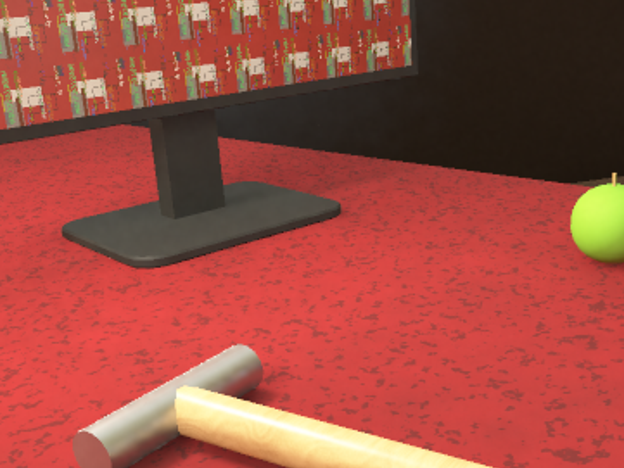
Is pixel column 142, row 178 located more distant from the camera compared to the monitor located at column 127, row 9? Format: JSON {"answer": true}
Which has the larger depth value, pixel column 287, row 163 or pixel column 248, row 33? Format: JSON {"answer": "pixel column 287, row 163"}
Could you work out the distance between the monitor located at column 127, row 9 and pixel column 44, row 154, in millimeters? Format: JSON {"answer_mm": 526}
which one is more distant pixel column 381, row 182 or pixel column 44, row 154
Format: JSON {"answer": "pixel column 44, row 154"}
